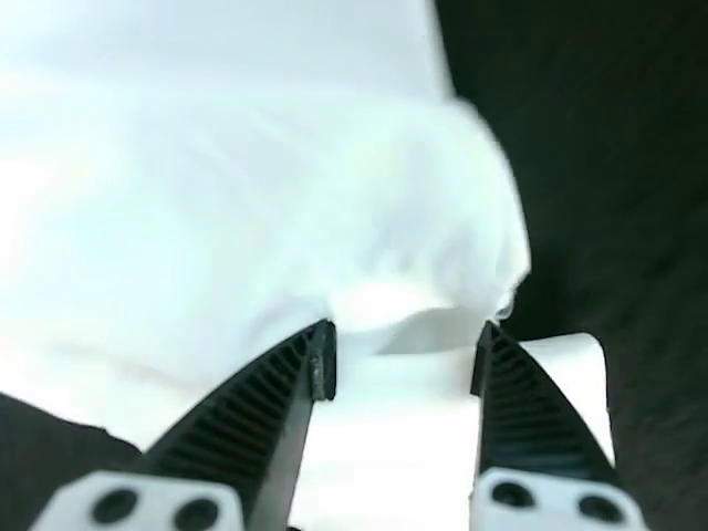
Q: Check whether the distance from the camera to pixel x=375, y=328 is below 30 cm. Return a boolean.
A: True
Q: If I'm looking through this camera, how far away is pixel x=141, y=427?
A: Around 16 cm.
Q: In the actual world, pixel x=482, y=496 is how far from pixel x=375, y=328?
A: Around 7 cm.
